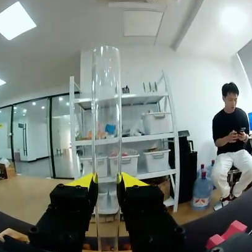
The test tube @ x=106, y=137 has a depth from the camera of 0.10 m.
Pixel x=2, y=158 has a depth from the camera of 2.51 m.
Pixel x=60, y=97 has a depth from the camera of 3.19 m.
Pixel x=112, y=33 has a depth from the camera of 1.69 m.
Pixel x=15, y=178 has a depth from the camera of 2.31 m.
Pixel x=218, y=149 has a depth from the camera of 1.18 m.
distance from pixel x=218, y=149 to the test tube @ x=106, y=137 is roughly 1.54 m
